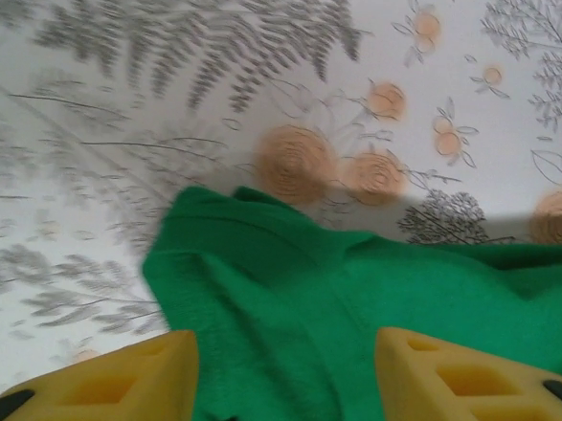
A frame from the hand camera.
1. Next: depth of the spot at pixel [338, 124] minus depth of the spot at pixel [368, 371]. Give it in cm. No need to be exact. Leave out the unit.
4
2. What's the camera's distance to the spot at pixel [234, 140]? Give it in cm. No need to be exact. Leave out the unit.
18
3. Estimate the camera's range to the spot at pixel [191, 179]. Give it in cm. No need to be exact. Leave out the unit.
18
4. distance from camera to the spot at pixel [412, 149]? Give it in cm. No need to be exact. Leave out the unit.
19
